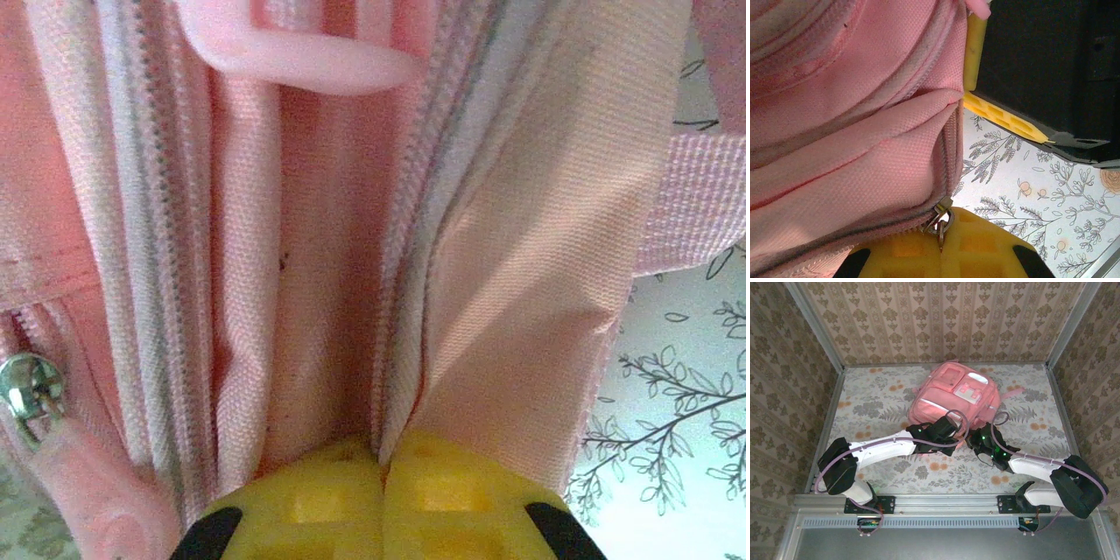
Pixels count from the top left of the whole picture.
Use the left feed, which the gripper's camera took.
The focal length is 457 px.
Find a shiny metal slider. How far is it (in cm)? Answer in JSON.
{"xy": [29, 391], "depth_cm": 8.9}
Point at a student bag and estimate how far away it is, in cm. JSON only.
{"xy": [513, 269], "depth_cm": 8.4}
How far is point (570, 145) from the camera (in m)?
0.076
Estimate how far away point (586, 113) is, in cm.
7.4
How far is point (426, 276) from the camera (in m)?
0.074
